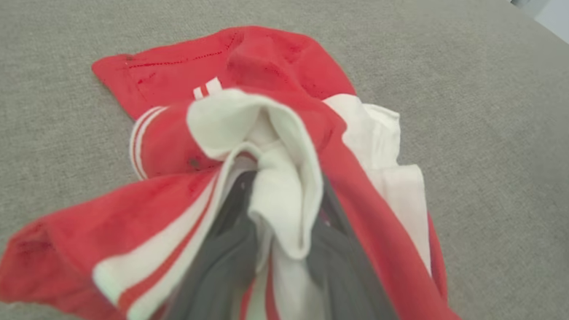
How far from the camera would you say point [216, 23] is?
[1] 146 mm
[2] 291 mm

2

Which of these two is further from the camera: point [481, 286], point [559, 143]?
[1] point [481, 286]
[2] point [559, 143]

2

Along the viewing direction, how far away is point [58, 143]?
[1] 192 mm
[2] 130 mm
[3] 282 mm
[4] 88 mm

1

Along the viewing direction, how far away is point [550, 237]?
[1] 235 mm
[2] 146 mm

1

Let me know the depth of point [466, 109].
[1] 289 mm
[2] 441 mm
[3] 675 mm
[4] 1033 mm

1

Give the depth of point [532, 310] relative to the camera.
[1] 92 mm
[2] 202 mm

2

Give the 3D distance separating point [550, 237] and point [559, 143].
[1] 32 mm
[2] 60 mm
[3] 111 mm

3

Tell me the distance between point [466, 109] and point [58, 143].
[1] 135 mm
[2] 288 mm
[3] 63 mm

2

